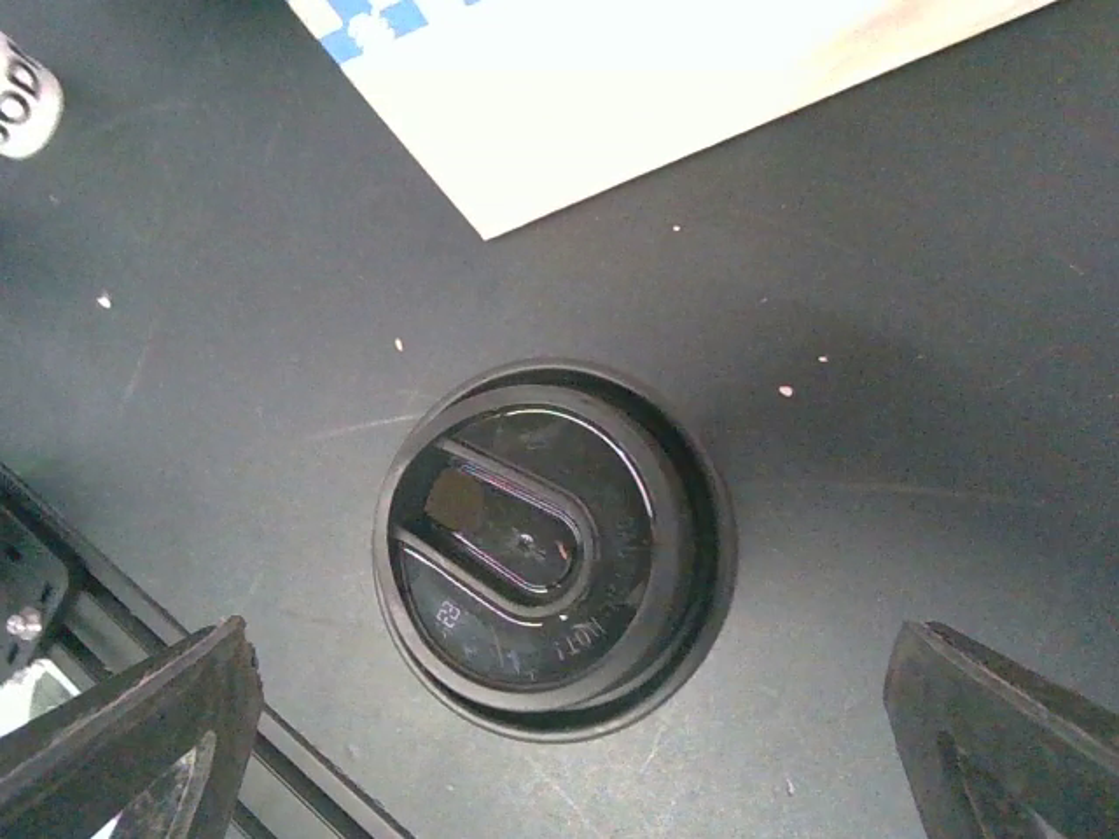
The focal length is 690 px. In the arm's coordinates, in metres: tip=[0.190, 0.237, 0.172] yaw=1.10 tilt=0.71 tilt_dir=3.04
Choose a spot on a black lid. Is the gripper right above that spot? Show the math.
Black lid: pixel (542, 553)
Spot straight below the gripper: (636, 629)
Offset right in the image: about -0.021 m
Offset up in the image: about 0.015 m
Image right, in the arm's axes = (cos(yaw), sin(yaw)) = (cos(1.10), sin(1.10)) = (0.454, 0.891)
Image up, in the arm's axes = (-sin(yaw), cos(yaw)) = (-0.891, 0.454)
Move = offset right * image right + offset up * image up = -0.021 * (0.454, 0.891) + 0.015 * (-0.891, 0.454) = (-0.023, -0.012) m
Goal = tip + move = (0.190, 0.237) + (-0.023, -0.012) = (0.167, 0.225) m
Length of the move = sqrt((-0.023)^2 + (-0.012)^2) = 0.026 m
Lined up (within 0.02 m)? 0.026 >= 0.02, so no
